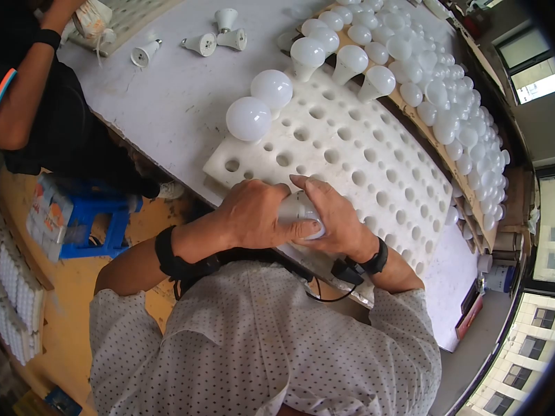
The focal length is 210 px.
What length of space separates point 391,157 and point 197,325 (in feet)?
1.561

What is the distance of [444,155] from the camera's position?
43.7 centimetres

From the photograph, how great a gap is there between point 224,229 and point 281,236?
6.5cm

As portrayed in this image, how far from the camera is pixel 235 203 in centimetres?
25.0

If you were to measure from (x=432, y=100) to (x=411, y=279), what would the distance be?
1.422 feet

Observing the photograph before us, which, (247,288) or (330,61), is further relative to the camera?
(330,61)

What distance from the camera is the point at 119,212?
0.806 m

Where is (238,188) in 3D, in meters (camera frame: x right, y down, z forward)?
(-0.049, -0.025, 0.263)

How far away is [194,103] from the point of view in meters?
0.403

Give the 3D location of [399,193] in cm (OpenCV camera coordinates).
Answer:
(27.1, -3.2, 41.8)

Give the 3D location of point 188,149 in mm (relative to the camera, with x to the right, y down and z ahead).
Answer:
(-181, -120, 396)

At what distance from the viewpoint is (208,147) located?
406 mm

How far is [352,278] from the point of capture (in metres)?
0.353

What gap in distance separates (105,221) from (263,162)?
1144 mm

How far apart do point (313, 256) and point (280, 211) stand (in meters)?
0.207

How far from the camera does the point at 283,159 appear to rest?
1.310 feet

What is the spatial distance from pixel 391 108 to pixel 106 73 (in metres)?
0.769

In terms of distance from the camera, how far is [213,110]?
41.1 cm

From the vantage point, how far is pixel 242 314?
245 mm
